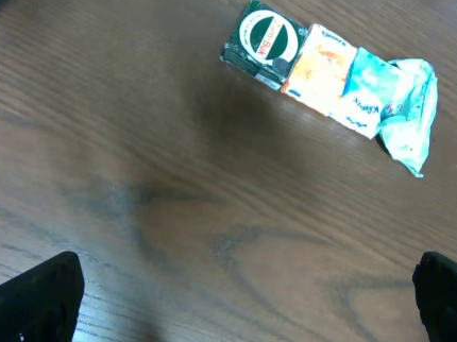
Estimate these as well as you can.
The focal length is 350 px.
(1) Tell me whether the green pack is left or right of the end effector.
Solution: right
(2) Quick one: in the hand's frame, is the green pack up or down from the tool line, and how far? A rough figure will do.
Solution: up 18 mm
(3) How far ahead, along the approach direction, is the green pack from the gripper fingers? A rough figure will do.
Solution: 241 mm
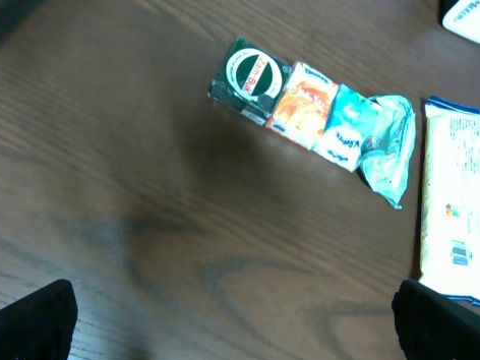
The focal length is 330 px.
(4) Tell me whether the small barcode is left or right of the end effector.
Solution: right
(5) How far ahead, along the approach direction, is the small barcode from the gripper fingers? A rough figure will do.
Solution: 208 mm
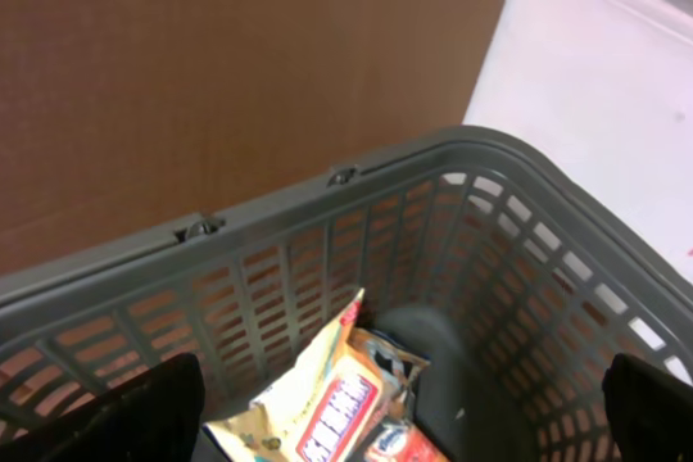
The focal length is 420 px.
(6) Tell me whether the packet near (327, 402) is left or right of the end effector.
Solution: left
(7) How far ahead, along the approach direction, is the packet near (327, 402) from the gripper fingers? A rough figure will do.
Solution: 189 mm
